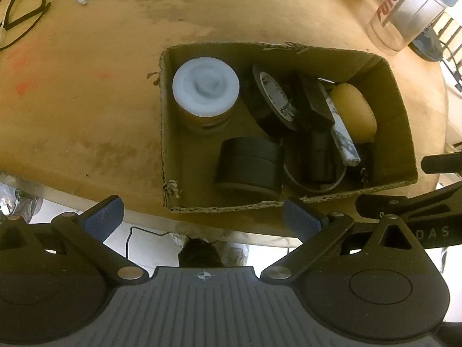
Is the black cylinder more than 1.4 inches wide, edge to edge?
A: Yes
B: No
A
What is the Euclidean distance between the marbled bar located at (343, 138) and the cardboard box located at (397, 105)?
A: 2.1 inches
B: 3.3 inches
B
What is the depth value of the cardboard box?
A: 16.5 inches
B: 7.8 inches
B
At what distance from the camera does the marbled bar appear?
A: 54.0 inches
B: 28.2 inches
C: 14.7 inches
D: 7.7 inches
D
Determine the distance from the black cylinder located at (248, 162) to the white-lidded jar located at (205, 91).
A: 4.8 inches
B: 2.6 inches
B
